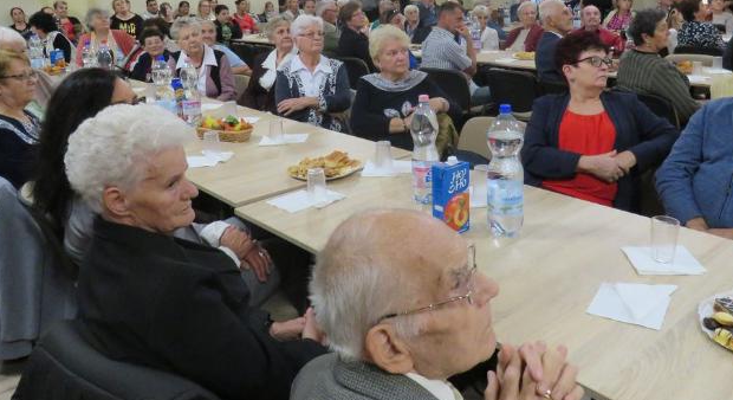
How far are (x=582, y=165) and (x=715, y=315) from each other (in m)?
1.30

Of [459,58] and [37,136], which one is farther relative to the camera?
[459,58]

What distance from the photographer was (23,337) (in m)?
2.71

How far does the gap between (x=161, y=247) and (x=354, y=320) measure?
0.61m

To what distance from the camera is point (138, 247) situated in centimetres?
137

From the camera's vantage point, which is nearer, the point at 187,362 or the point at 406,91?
the point at 187,362

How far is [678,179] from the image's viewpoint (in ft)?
7.66

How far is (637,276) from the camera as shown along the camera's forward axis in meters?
1.63

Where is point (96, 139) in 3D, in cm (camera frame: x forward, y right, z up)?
(157, -63, 14)

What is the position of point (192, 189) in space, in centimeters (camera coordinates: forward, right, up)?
(174, -45, 3)

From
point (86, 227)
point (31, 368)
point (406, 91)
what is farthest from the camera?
point (406, 91)

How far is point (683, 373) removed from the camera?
123 cm

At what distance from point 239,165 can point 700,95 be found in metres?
3.42

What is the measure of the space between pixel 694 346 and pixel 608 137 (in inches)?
59.1

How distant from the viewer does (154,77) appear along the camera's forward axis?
492 centimetres

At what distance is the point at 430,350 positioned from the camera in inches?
39.1

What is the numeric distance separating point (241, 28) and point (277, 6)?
3.72 meters

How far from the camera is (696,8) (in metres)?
6.94

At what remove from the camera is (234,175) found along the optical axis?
2731 millimetres

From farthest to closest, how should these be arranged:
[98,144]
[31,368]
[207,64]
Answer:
[207,64] → [98,144] → [31,368]

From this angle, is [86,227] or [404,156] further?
[404,156]

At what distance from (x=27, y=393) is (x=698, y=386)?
1.17 m

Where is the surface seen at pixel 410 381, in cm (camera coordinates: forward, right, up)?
(97, 7, -26)
